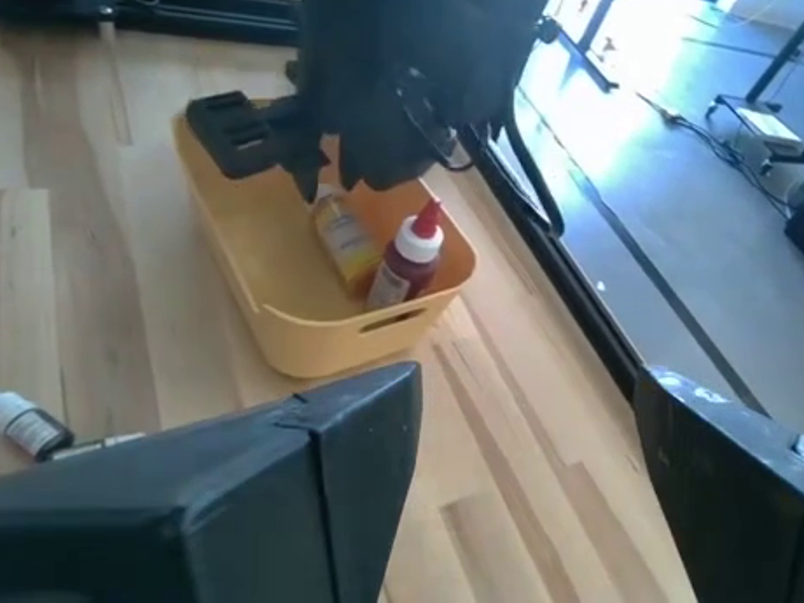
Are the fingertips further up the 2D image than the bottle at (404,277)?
no
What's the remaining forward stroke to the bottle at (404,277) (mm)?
239 mm
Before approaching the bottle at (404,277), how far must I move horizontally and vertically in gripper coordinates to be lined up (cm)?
left 6.0 cm / down 6.2 cm
